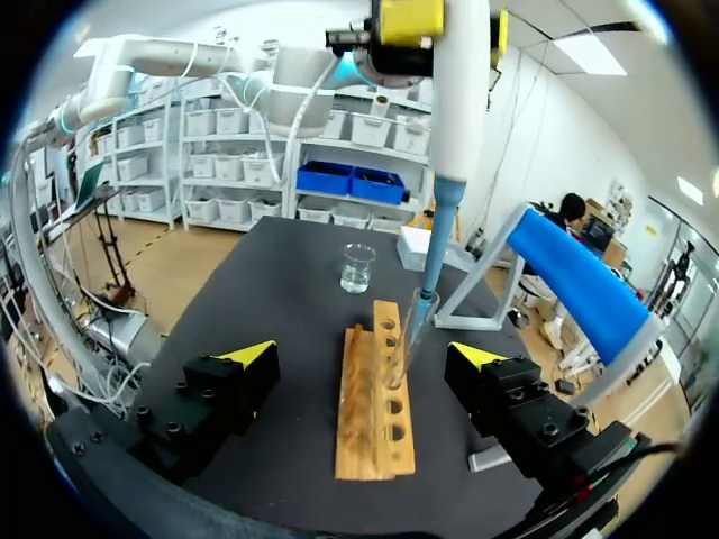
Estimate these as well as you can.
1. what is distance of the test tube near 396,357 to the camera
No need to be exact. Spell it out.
twenty-one centimetres
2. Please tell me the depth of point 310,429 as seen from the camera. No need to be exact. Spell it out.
twenty-four centimetres
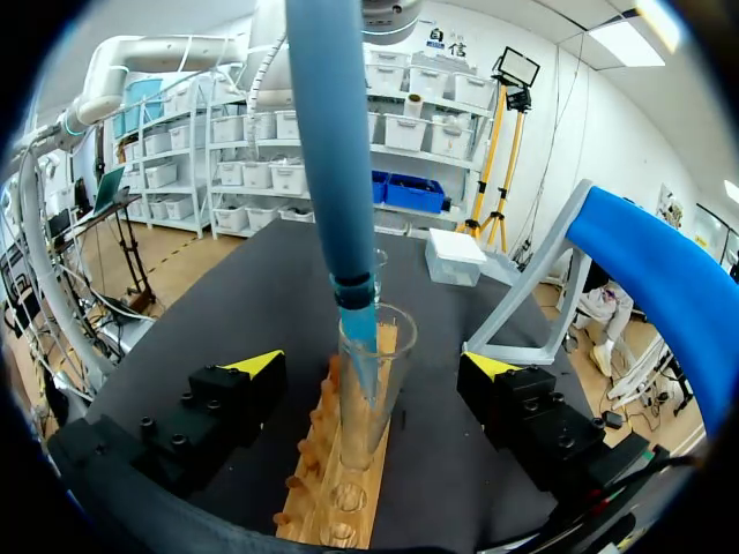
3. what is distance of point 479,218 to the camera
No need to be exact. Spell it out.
two hundred eighteen centimetres
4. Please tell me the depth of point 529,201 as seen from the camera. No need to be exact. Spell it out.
two hundred two centimetres
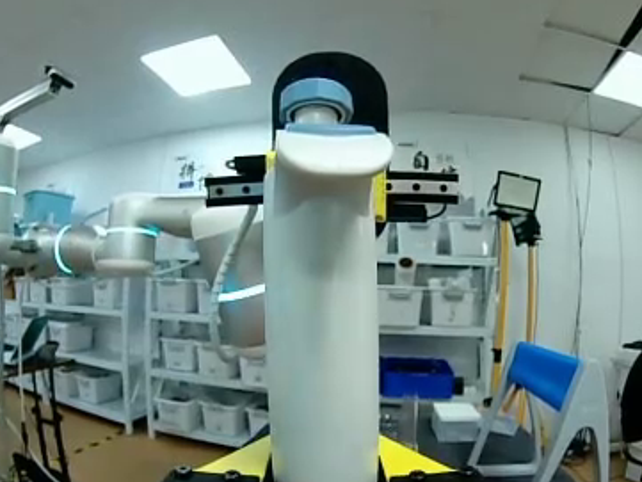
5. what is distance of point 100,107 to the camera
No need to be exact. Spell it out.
two hundred seventy-three centimetres
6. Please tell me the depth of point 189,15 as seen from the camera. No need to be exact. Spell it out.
one hundred eighty centimetres
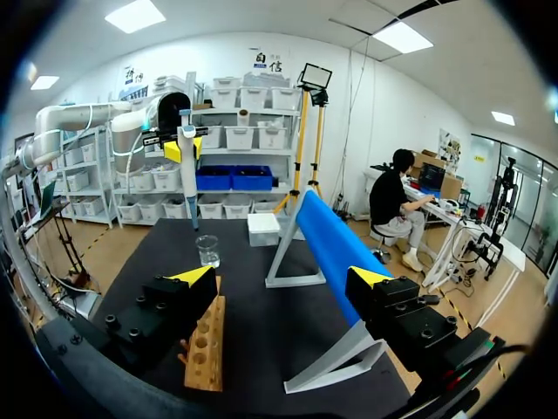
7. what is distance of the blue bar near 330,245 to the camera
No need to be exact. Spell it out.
twenty-three centimetres
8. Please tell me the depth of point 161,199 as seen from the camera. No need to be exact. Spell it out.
one hundred ninety-five centimetres
